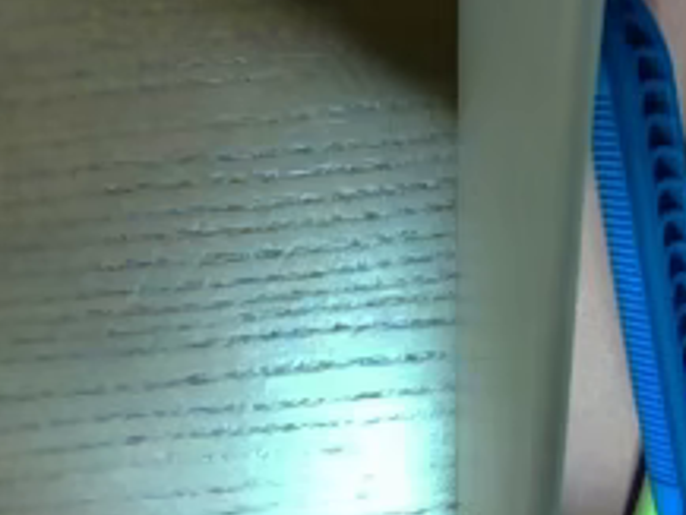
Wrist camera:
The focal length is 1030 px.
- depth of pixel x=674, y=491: 0.139 meters.
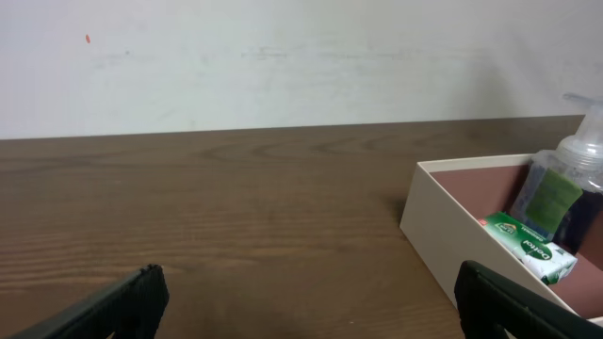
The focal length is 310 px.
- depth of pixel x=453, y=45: 0.582 meters.
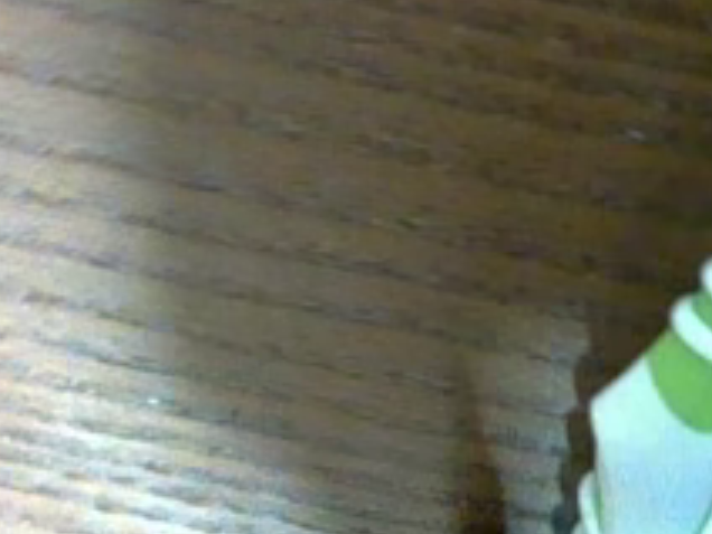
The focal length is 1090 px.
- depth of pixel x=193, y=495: 0.100 meters.
